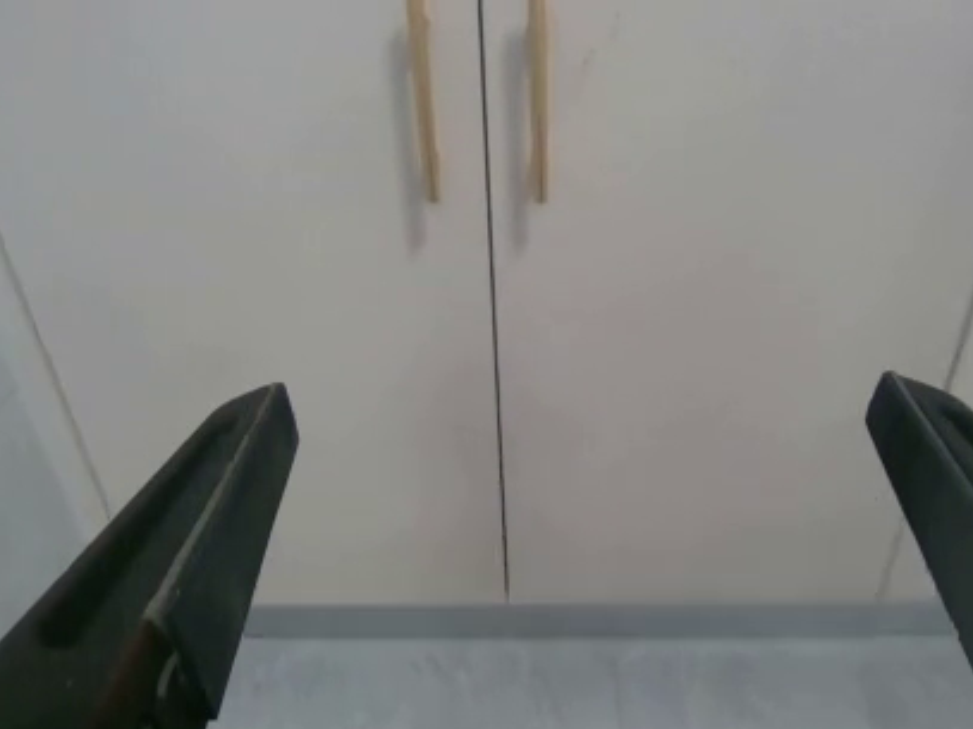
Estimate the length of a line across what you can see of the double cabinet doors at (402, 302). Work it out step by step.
True span: about 78.3 cm
Edge pixels: (29, 302), (967, 302)
Apparent span = 967 - 29 = 938 px
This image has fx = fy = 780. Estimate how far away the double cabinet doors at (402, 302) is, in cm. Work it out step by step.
Distance from the camera = focal length * true span / apparent span = 780 * 78.3 / 938 = 65.1 cm
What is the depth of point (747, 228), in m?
0.610
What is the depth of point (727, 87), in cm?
55.0
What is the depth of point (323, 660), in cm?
91.5
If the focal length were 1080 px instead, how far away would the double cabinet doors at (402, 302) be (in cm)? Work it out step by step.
Distance from the camera = focal length * true span / apparent span = 1080 * 78.3 / 938 = 90.2 cm
